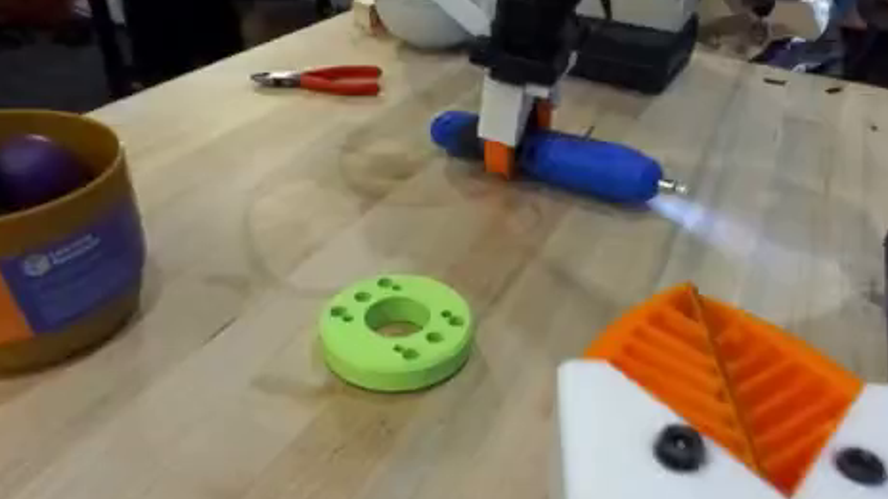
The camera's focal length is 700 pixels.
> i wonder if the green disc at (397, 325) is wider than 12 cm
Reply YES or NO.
NO.
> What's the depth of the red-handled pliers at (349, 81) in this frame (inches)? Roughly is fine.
29 in.
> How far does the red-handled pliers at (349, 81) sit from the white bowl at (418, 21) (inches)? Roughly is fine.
5 in.
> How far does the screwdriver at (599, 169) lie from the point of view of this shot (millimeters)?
571 mm.
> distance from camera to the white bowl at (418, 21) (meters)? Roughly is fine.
0.82 m.
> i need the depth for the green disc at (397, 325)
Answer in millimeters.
426 mm.
